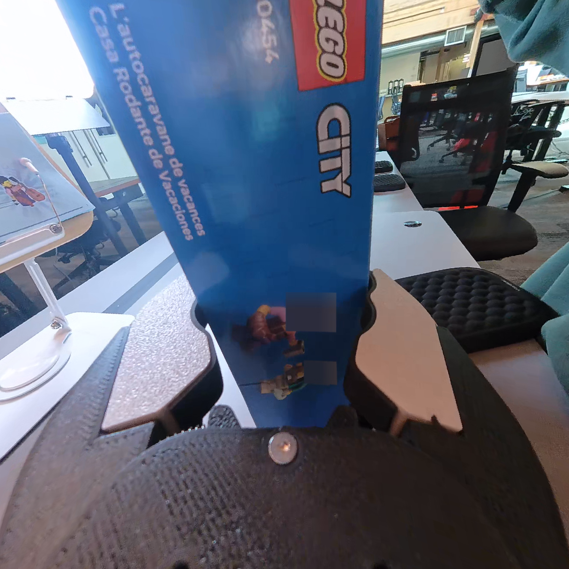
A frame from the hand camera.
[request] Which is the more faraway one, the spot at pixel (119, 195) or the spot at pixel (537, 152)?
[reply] The spot at pixel (537, 152)
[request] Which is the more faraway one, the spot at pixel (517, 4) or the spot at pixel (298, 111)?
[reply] The spot at pixel (517, 4)
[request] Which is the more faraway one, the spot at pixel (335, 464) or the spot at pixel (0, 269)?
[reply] The spot at pixel (0, 269)
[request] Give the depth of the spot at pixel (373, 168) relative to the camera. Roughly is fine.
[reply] 8 cm
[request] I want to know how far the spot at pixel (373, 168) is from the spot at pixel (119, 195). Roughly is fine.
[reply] 226 cm
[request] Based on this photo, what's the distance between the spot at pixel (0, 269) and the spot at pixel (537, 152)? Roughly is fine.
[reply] 409 cm
